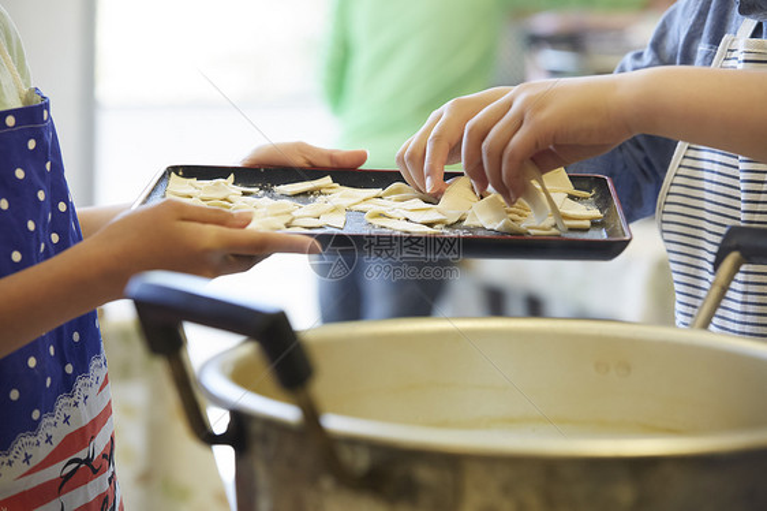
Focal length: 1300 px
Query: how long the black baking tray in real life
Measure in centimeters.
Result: Estimated 33.0 centimeters.
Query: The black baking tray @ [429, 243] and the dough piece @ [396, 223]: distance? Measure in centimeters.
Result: Roughly 3.4 centimeters in a straight line.
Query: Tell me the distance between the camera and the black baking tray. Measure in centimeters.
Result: Roughly 90.2 centimeters from the viewpoint.
